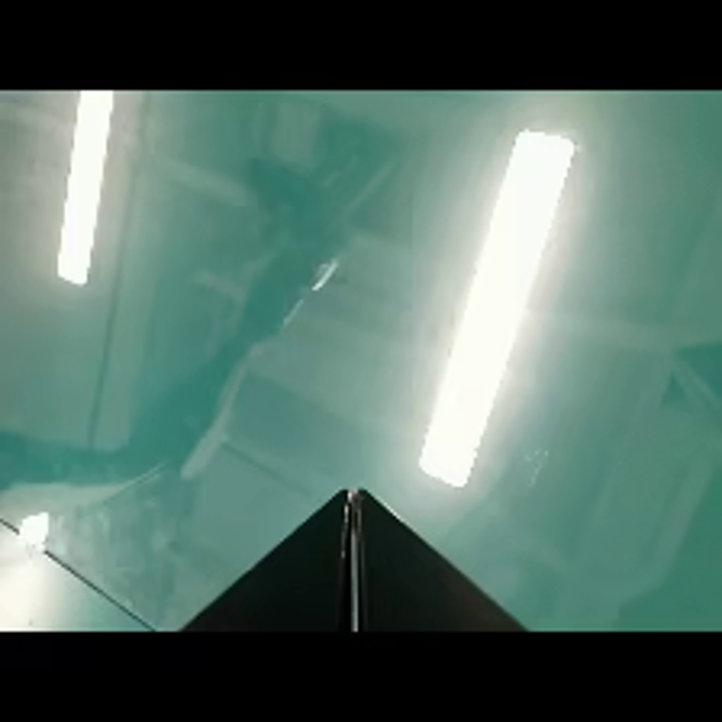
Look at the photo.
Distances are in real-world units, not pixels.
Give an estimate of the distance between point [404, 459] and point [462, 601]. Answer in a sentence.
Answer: The estimated distance from point [462, 601] to point [404, 459] is 265 millimetres.
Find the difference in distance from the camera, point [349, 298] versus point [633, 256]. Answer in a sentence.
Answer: The camera's distance to point [349, 298] is greater than its distance to point [633, 256] by 70 millimetres.
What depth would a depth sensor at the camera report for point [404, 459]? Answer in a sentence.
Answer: The estimated depth of point [404, 459] from the camera is 375 millimetres.
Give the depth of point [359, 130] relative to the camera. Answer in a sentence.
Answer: Measured from the camera, point [359, 130] is 354 millimetres away.
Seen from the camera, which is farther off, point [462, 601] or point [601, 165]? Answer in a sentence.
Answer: From the camera's viewpoint, the farther of point [462, 601] and point [601, 165] is point [601, 165].
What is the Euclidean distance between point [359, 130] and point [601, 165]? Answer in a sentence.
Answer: The 3D distance between point [359, 130] and point [601, 165] comes to 113 millimetres.
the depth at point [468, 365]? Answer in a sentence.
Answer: Point [468, 365] sits 347 millimetres from the camera.
